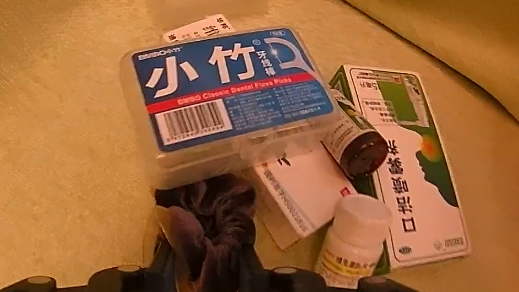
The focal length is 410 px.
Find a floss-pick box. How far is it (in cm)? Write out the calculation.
Location: (228, 100)
Opposite edges: (214, 36), (252, 166)
Size in the image = √((252 − 214)² + (166 − 36)²) = 135 px
True size ≈ 5.5 cm
Depth = focal length × true size ÷ size in the image = 410 × 5.5 ÷ 135 = 16.7 cm
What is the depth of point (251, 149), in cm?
15.9
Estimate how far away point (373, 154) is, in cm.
17.7
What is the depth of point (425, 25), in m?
0.265
